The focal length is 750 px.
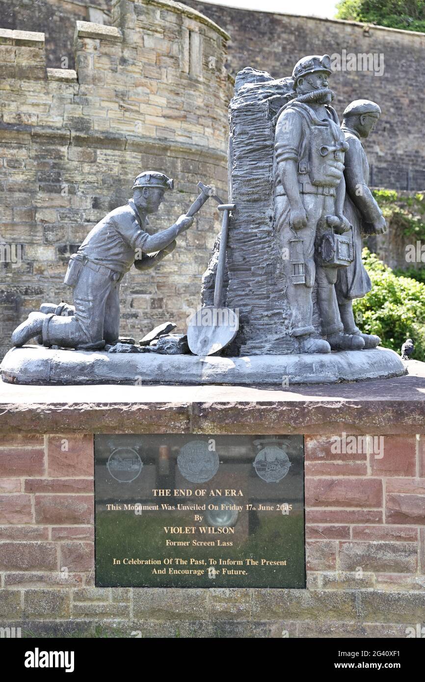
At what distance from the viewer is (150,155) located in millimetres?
11383

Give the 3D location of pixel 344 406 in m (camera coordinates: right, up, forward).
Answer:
(0.67, -0.33, 3.79)

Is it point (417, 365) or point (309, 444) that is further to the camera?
point (417, 365)

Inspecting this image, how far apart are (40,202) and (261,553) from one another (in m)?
7.92

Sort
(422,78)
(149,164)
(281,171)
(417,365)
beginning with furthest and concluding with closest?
(422,78) > (149,164) > (417,365) > (281,171)

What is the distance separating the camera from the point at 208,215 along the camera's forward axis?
1199cm

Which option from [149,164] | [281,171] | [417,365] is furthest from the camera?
[149,164]

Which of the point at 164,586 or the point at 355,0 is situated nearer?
the point at 164,586

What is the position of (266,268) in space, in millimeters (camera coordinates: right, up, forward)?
(372, 501, 5191)

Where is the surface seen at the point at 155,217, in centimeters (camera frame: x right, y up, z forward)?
(-85, 185, 1121)

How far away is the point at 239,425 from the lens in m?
3.85

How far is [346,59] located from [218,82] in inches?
558

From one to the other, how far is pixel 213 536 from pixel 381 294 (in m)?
8.11

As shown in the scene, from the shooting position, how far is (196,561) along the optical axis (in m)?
3.89

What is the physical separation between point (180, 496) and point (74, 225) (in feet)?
24.6

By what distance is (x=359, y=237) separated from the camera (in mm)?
5641

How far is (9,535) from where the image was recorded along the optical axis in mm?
3980

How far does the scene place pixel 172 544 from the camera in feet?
12.8

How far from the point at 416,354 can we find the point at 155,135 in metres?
5.09

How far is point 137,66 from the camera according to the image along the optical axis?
1109 centimetres

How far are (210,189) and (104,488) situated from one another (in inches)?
85.9

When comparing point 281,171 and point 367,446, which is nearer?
point 367,446

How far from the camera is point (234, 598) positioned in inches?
153
